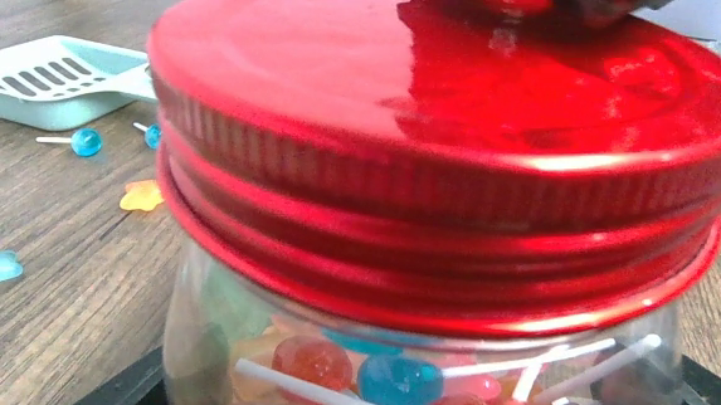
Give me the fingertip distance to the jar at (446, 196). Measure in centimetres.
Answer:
6.4
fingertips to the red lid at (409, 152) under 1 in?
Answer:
nope
